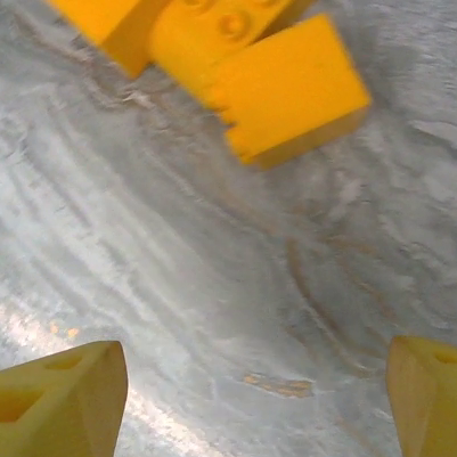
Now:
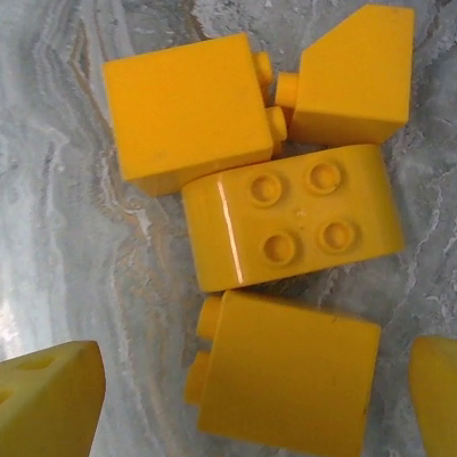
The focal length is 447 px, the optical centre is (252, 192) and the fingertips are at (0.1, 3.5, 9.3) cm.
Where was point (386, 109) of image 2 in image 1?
out of view
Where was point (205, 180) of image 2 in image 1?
[155, 27]
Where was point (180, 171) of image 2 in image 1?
[131, 23]
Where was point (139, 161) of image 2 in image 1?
[100, 28]
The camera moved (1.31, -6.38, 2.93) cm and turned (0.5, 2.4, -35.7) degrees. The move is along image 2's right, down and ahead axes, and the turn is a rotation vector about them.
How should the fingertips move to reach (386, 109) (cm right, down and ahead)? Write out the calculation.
Same point in image 1: out of view, so can't triangulate
Depth ≈ 11.3 cm
Right of the camera = (x − centre x) × depth / focal length = (386 − 252) × 11.3 / 447 = 3.4 cm
Down from the camera = (y − centre y) × depth / focal length = (109 − 192) × 11.3 / 447 = -2.1 cm
Offset = (right, down, depth) − fingertips = (3.4, -2.1, 11.3) − (0.1, 3.5, 9.3) = (3.3, -5.6, 2.0) cm
Between the fingers? no
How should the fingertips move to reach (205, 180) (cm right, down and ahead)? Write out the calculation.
Same point in image 1: (155, 27)
Lens distortion: small
With the camera's turn undone = (155, 27) rotated by (-0.5, -2.4, 35.7) degrees = (251, -1)
Parallax in y = -1 − 180 = -181 px
Pixels from centre = -1 − 192 = -193 px
Depth = (focal length × move down − pixels from centre × move ahead) / parallax = (447 × (-6.38) − (-193) × 2.93) / (-181) = (-2851.86 − (-565.49)) / (-181) = -2286.37 / (-181) = 12.6 cm
Right of the camera = (x − centre x) × depth / focal length = (205 − 252) × 12.6 / 447 = -1.3 cm
Down from the camera = (y − centre y) × depth / focal length = (180 − 192) × 12.6 / 447 = -0.3 cm
Offset = (right, down, depth) − fingertips = (-1.3, -0.3, 12.6) − (0.1, 3.5, 9.3) = (-1.4, -3.8, 3.3) cm
Between the fingers? no
